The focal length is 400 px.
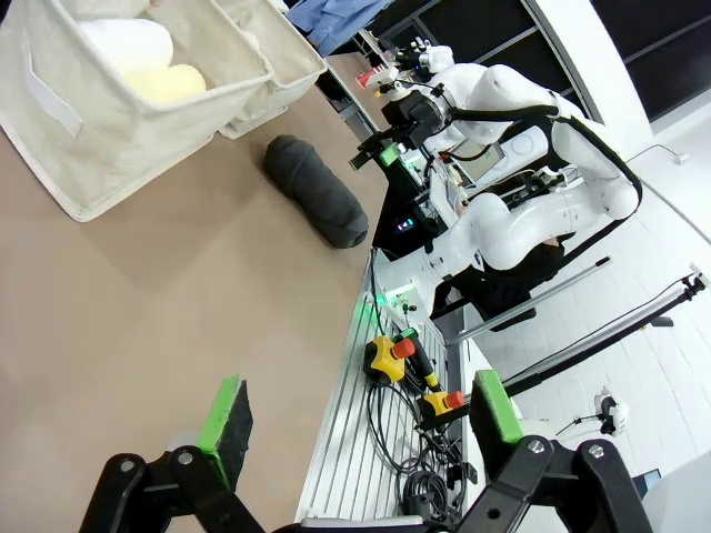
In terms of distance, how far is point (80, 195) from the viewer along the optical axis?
0.288 metres

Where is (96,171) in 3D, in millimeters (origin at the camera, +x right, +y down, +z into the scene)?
(-210, -83, 273)

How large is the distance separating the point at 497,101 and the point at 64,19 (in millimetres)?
654

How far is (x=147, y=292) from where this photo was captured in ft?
1.095

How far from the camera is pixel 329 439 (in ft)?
2.116

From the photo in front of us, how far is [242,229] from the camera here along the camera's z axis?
49.1 centimetres

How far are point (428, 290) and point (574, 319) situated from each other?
2.019m

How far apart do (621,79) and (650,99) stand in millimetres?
415

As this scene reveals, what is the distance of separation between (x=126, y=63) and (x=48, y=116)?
5.94 inches

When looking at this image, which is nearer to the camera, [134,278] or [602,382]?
[134,278]

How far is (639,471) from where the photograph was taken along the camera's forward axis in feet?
4.783

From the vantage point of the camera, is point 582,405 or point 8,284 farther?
point 582,405

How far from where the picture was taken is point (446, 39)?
3.893m

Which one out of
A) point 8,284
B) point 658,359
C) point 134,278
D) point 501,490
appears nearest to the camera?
point 501,490

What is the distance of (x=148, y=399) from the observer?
0.285 m

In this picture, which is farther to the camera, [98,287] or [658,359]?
[658,359]

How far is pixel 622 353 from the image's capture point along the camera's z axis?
6.687ft

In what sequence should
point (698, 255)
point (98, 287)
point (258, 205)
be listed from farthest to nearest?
point (698, 255)
point (258, 205)
point (98, 287)

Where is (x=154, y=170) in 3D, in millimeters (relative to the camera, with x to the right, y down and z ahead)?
(-220, -114, 396)

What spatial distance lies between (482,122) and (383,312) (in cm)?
52.8

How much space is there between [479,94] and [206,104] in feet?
1.724

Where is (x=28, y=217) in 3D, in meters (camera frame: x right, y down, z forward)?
(-0.272, -0.047, 0.254)

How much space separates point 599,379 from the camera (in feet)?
6.694
